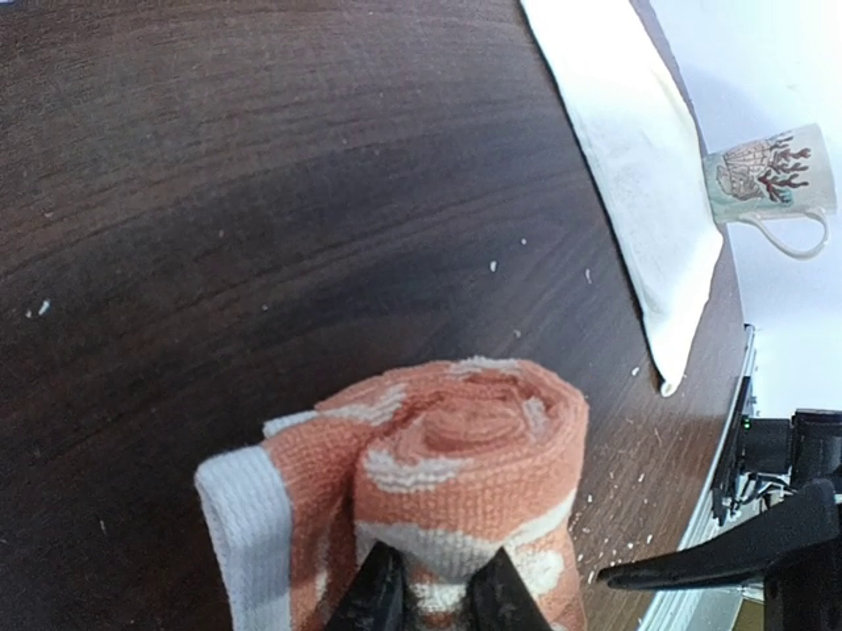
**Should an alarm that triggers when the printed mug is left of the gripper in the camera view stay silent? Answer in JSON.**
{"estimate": "yes"}

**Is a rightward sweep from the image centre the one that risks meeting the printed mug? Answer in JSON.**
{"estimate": "yes"}

